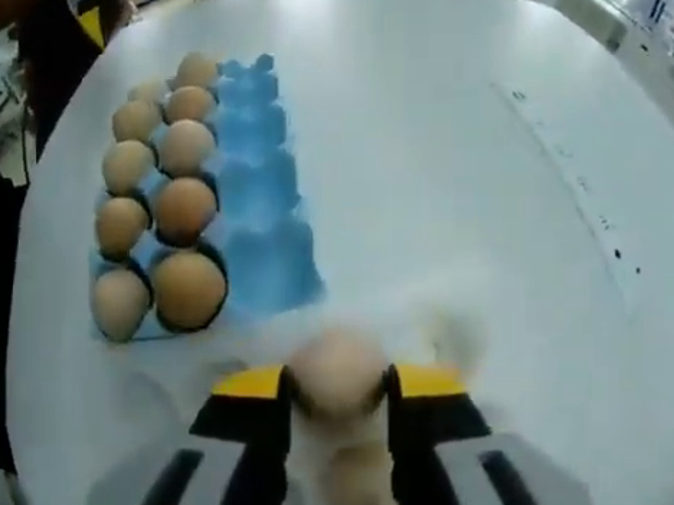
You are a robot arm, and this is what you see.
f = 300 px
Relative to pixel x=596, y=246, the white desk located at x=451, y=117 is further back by 5.5 centimetres.
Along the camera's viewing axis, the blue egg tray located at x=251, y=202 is 16.9 centimetres out.
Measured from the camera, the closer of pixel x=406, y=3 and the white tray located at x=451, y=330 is the white tray located at x=451, y=330.
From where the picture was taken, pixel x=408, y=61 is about 27.7 centimetres away.
